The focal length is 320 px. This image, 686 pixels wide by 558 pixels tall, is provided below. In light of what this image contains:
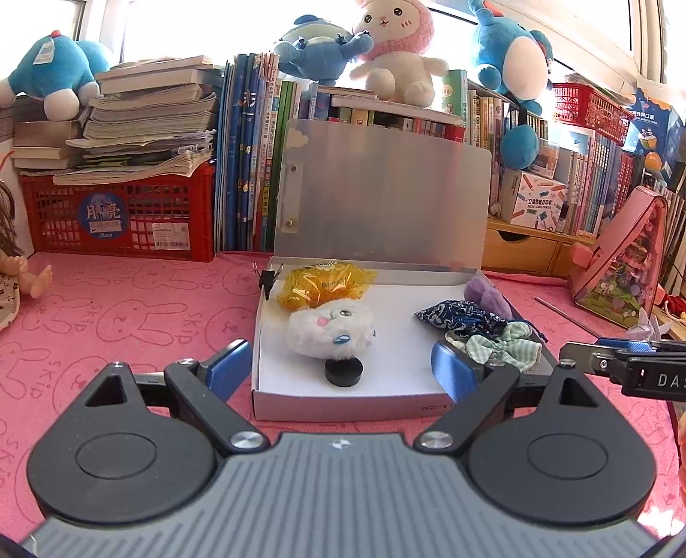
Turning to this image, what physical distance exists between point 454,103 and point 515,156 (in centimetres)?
13.5

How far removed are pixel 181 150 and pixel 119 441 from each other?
36.0 centimetres

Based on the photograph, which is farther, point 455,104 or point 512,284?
point 512,284

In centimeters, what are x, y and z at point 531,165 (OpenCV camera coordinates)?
(34.0, -18.8, 48.5)

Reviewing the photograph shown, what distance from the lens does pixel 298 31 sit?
403 mm

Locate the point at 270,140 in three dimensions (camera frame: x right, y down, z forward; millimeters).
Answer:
(-99, -176, 404)

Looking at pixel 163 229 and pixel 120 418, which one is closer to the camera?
pixel 120 418

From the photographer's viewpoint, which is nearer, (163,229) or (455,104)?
(163,229)

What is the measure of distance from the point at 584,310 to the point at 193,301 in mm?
602

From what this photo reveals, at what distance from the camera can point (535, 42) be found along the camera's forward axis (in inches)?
16.15

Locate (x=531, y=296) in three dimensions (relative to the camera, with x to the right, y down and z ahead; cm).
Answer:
(30.9, 4.4, 46.2)

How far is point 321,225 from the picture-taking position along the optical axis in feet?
1.430

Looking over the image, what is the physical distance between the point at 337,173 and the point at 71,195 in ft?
1.379

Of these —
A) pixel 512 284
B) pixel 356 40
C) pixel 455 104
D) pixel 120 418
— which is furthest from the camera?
pixel 512 284

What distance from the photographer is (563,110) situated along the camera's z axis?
1.631 ft

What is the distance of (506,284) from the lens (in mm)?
491

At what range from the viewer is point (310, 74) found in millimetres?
421

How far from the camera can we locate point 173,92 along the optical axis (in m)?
0.323

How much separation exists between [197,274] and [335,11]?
53.9 cm

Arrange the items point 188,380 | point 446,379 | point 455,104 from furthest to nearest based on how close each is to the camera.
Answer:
point 455,104
point 446,379
point 188,380

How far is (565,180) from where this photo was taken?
484 millimetres

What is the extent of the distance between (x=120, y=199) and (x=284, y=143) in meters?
0.254

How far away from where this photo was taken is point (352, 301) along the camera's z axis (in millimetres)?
316
